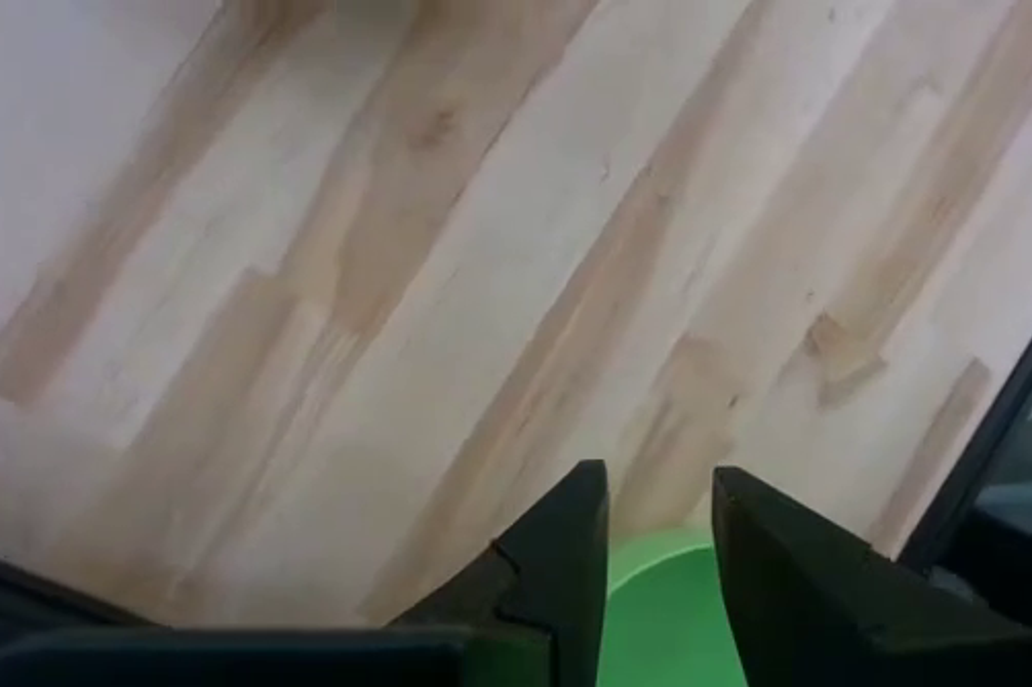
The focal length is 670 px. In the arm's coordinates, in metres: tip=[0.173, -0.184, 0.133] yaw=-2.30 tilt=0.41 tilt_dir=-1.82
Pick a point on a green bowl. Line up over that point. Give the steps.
Green bowl: pixel (655, 614)
Going straight down, the gripper lands at: (496, 373)
Gap right in the picture ≈ 0.056 m
Gap up in the picture ≈ -0.096 m
Picture right, in the arm's axes = (cos(yaw), sin(yaw)) = (cos(-2.30), sin(-2.30)) = (-0.666, -0.746)
Picture up, in the arm's axes = (-sin(yaw), cos(yaw)) = (0.746, -0.666)
Move = gap right * picture right + gap up * picture up = 0.056 * (-0.666, -0.746) + (-0.096) * (0.746, -0.666) = (-0.109, 0.022) m
Goal = tip + move = (0.173, -0.184) + (-0.109, 0.022) = (0.064, -0.162) m
Distance to move = sqrt((-0.109)^2 + 0.022^2) = 0.111 m
Lined up to begin with (within 0.02 m)? 0.111 >= 0.02, so no
